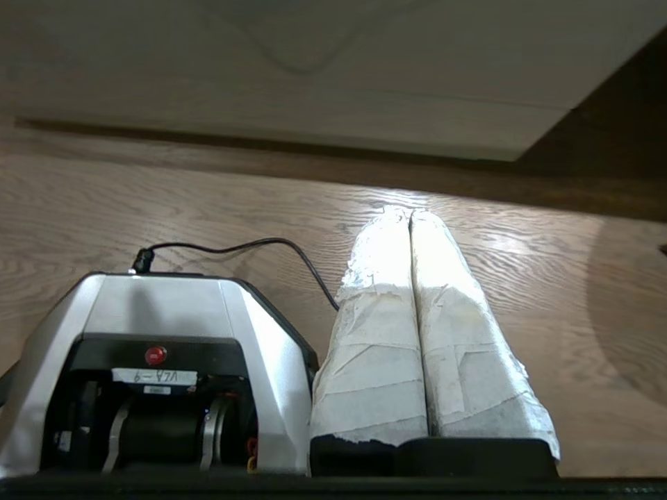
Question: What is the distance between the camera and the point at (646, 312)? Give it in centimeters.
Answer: around 85.1 cm

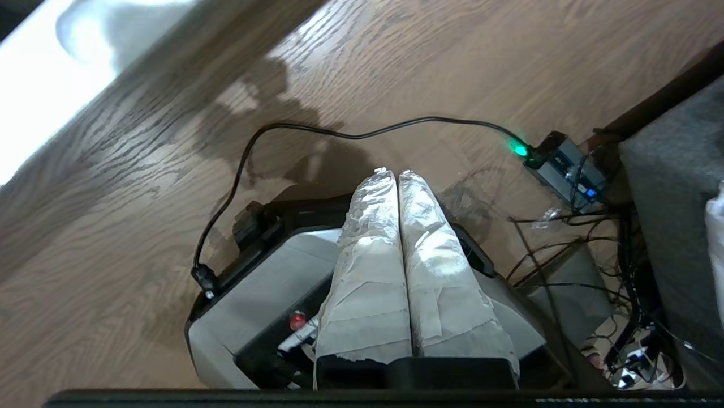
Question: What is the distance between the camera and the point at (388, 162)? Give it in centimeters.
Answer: around 74.6 cm

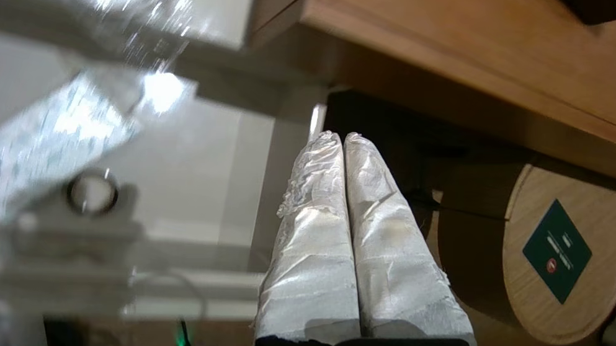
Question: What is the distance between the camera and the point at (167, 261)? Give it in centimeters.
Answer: around 51.9 cm

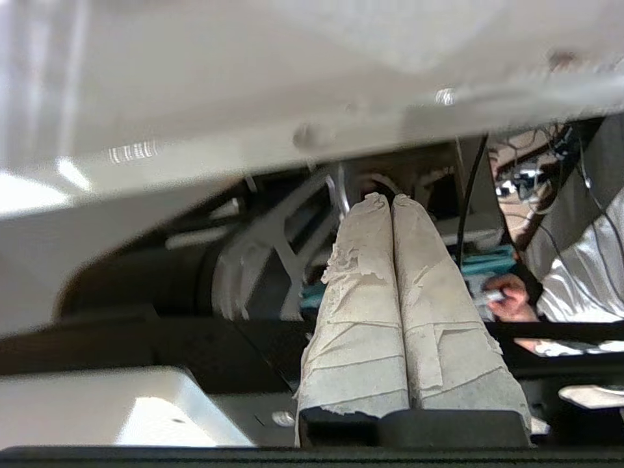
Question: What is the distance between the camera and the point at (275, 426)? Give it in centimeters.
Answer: around 22.9 cm

